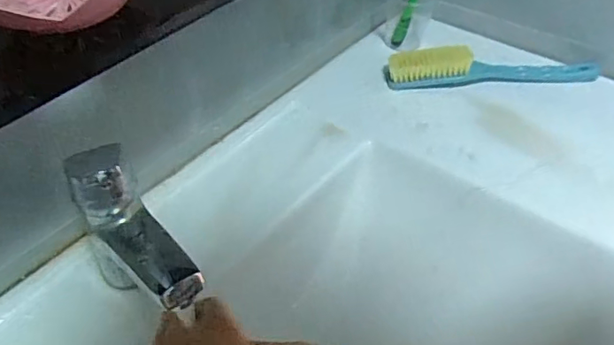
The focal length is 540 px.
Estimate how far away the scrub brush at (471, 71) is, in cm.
61.3
